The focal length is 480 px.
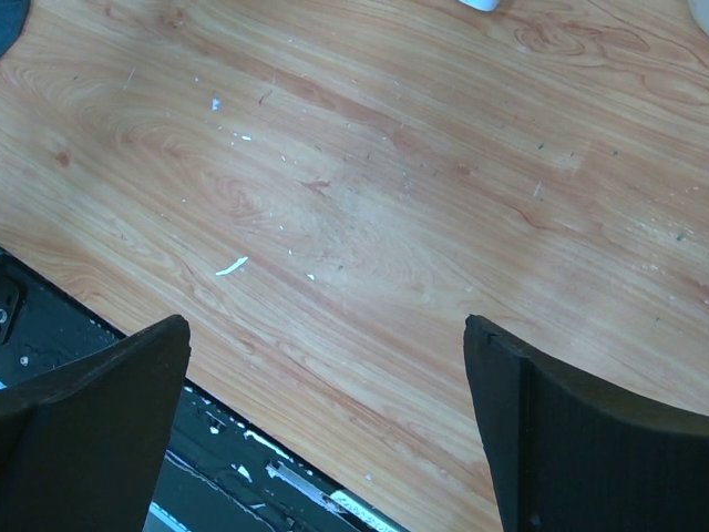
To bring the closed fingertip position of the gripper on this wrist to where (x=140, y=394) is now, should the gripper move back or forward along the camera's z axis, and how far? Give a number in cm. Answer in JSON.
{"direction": "back", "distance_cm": 3.8}

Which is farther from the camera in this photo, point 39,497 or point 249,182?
point 249,182

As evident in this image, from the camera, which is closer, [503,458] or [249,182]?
[503,458]

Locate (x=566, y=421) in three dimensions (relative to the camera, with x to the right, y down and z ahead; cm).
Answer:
(3.6, 2.7, 8.2)

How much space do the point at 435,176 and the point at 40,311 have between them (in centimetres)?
40.4

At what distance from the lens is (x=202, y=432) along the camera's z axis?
0.417 m

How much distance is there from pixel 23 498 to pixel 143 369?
0.043 m

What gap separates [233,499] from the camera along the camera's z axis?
0.409 meters

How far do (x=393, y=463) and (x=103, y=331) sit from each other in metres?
0.292

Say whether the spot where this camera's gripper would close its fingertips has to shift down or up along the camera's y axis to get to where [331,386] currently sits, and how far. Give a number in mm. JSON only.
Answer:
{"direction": "down", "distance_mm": 77}

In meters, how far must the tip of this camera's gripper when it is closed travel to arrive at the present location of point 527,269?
0.223

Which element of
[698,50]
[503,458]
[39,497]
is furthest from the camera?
[698,50]

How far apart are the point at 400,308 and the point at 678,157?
0.205m

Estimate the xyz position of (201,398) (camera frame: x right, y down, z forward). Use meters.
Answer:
(-0.135, 0.116, 0.415)

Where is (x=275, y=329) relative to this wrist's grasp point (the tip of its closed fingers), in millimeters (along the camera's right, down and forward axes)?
(-56, 33, 240)

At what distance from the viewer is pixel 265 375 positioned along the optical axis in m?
0.395

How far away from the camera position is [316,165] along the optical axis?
370 millimetres

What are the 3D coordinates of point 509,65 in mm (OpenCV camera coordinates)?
(106, -137, 325)

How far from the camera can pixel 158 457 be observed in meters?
0.123

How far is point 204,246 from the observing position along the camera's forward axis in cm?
40.5

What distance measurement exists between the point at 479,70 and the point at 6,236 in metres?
0.475

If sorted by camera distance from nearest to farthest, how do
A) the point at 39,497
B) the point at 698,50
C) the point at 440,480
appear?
the point at 39,497 → the point at 698,50 → the point at 440,480

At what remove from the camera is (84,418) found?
8.8 centimetres

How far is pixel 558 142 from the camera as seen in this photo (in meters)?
0.319

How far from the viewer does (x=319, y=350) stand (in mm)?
379

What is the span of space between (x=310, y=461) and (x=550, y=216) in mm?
263

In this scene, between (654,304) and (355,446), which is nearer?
(654,304)
